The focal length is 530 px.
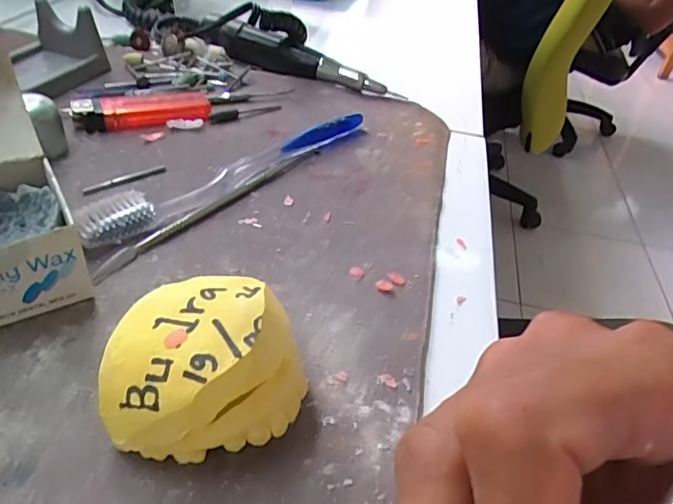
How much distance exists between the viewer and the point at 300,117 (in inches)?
13.77

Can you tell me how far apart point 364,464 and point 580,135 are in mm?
2096

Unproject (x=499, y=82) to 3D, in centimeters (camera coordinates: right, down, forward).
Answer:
(36.3, -37.8, 120.6)

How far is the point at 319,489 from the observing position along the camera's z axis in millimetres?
156

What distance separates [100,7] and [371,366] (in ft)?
1.468

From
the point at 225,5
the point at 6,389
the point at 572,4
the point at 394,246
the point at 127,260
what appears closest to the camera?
the point at 6,389

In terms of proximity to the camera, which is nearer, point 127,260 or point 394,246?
point 127,260

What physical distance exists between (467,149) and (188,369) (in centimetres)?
25.4

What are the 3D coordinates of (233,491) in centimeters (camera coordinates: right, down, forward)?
(-3.0, 7.0, 15.3)

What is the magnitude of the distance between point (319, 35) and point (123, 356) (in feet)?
1.465

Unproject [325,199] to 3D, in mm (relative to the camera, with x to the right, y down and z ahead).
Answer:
(-6, -27, 273)

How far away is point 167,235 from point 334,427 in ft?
0.385

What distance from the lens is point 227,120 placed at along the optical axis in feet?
1.072

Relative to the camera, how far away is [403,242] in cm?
25.5

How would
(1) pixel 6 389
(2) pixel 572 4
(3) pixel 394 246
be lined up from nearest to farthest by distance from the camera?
(1) pixel 6 389
(3) pixel 394 246
(2) pixel 572 4

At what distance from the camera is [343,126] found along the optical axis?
0.324 m

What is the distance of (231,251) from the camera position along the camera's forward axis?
23.3cm

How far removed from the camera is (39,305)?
0.626 ft

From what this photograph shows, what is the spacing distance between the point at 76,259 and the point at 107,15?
37.7 cm

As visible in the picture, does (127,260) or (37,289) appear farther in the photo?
(127,260)

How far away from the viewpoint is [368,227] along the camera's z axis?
26.1cm

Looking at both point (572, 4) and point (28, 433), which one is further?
point (572, 4)

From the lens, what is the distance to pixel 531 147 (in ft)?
4.396
